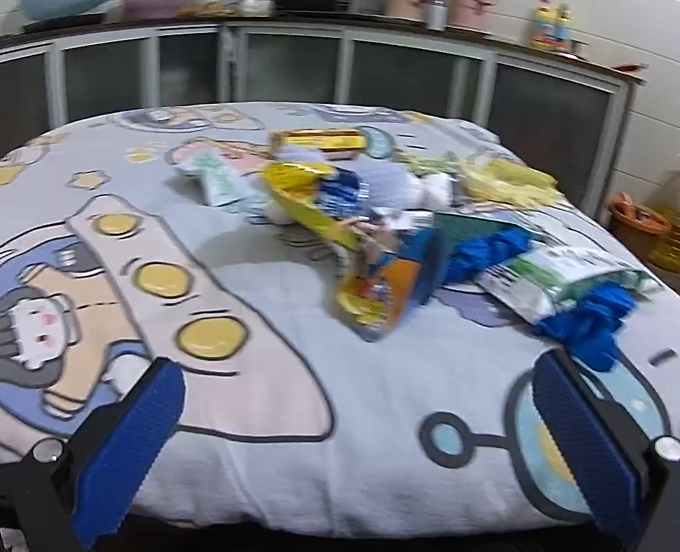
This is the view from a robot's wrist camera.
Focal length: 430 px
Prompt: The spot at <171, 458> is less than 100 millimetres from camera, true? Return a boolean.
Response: False

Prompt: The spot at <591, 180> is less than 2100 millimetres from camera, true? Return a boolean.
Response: True

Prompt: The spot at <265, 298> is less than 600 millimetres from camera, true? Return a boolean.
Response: True

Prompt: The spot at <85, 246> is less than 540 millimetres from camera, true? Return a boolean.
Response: True

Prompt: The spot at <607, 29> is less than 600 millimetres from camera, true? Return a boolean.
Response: False

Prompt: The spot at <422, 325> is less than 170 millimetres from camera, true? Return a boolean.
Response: False

